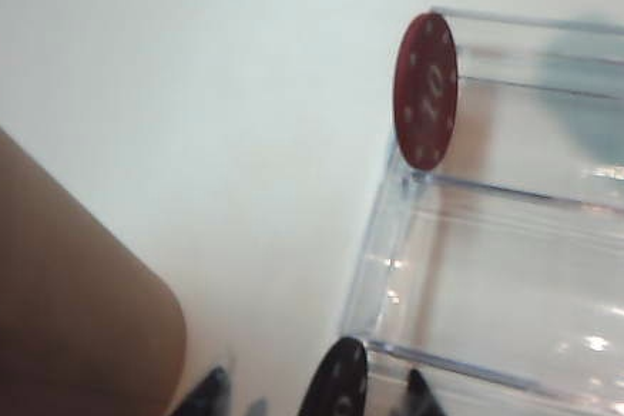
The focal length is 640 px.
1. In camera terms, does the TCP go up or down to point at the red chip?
up
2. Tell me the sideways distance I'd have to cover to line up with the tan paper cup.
left: 0.040 m
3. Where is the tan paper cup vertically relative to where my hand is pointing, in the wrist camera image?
up: 0.006 m
